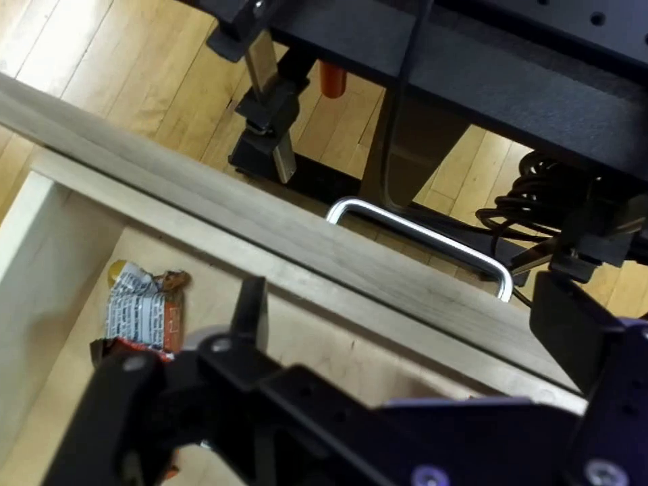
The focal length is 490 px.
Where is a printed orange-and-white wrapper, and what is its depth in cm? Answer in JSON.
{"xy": [138, 318], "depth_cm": 28.1}
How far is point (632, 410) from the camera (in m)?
0.082
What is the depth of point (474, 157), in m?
1.050
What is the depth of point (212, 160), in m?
1.050
